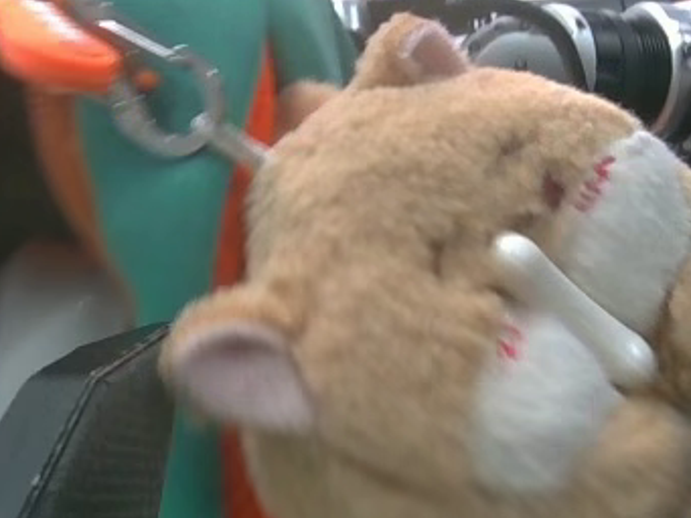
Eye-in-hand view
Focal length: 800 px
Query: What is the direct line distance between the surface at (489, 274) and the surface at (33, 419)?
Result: approx. 5.2 centimetres
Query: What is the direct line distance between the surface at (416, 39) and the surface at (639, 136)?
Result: approx. 3.4 centimetres
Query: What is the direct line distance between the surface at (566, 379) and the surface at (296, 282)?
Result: approx. 3.3 centimetres
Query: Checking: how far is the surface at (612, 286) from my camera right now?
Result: approx. 9.9 centimetres
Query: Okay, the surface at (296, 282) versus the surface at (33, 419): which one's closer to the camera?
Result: the surface at (33, 419)
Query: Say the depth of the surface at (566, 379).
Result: approx. 9.2 centimetres
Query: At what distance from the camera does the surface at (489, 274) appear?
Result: approx. 9.4 centimetres
